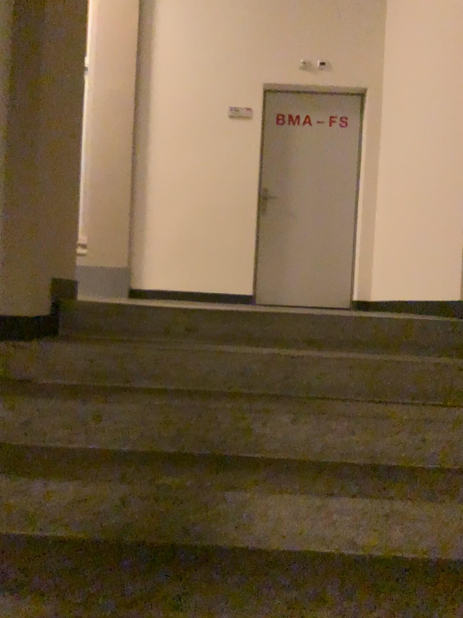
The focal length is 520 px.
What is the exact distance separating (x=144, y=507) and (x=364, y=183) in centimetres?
407

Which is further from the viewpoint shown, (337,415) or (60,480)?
(337,415)

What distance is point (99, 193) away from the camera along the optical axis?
471cm

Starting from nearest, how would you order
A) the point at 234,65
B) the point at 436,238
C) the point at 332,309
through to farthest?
the point at 332,309
the point at 436,238
the point at 234,65

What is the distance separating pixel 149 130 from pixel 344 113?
1.83 metres

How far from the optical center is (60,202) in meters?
2.20

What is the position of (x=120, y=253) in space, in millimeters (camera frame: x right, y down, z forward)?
(-1008, -446, 4758)

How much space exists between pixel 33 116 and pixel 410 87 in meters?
2.91

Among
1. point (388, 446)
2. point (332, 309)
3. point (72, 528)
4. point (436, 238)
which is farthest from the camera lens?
point (436, 238)

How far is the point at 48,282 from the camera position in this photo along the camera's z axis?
2.21 meters

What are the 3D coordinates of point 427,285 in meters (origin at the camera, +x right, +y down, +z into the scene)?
(1.29, -0.11, 3.40)

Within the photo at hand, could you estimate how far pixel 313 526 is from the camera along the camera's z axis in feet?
4.70

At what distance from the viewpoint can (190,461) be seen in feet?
5.31

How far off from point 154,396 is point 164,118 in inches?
138

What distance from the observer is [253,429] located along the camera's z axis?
1.71 meters

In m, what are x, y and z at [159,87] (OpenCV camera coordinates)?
(-0.65, -1.96, 4.73)

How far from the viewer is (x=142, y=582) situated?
123 cm

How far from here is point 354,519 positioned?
1437mm

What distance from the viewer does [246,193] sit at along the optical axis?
187 inches

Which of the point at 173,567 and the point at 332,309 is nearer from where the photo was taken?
the point at 173,567

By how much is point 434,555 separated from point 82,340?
1.48 m

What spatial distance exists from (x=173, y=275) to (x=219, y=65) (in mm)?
1963

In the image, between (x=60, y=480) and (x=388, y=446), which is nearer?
(x=60, y=480)
